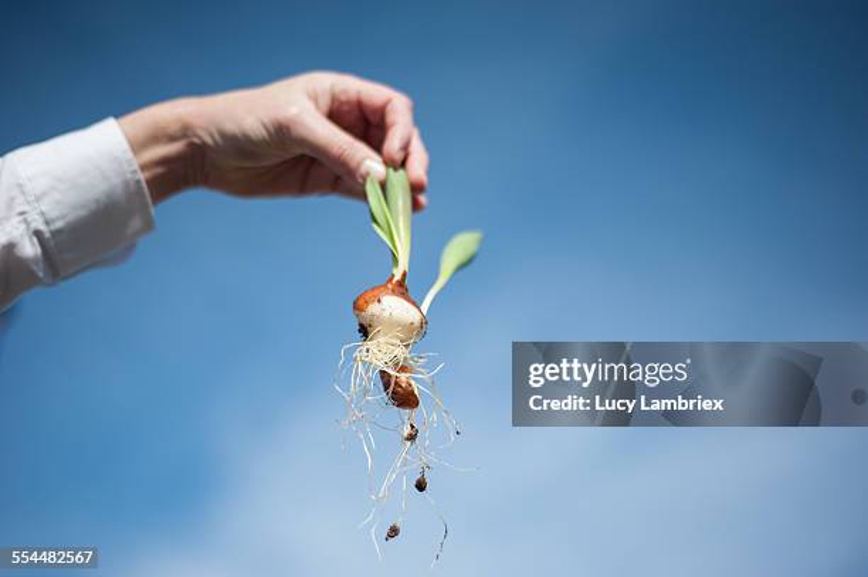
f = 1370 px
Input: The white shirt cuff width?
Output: 0.081 metres
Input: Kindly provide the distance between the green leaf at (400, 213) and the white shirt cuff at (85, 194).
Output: 0.202 metres
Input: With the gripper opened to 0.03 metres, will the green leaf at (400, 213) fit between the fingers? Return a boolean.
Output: True
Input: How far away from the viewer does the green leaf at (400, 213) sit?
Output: 0.904 metres
